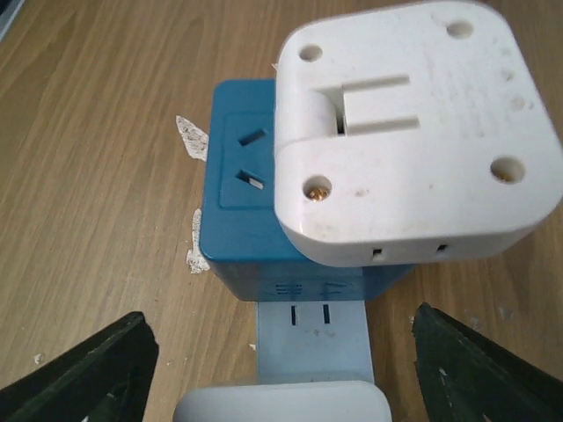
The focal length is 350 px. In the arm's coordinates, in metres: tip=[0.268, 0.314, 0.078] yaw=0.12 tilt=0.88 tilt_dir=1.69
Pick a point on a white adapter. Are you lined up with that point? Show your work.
White adapter: pixel (419, 154)
Where the gripper would land, going straight down: (285, 344)
Error right in the image: about 0.028 m
Error up in the image: about 0.030 m
Image right, in the arm's axes = (cos(yaw), sin(yaw)) = (cos(0.12), sin(0.12)) = (0.993, 0.120)
Image up, in the arm's axes = (-sin(yaw), cos(yaw)) = (-0.120, 0.993)
Move = error right * image right + error up * image up = 0.028 * (0.993, 0.120) + 0.030 * (-0.120, 0.993) = (0.024, 0.033) m
New position = tip + move = (0.268, 0.314) + (0.024, 0.033) = (0.292, 0.347) m
Distance to move = sqrt(0.024^2 + 0.033^2) = 0.041 m
Lined up (within 0.02 m)? 0.041 >= 0.02, so no
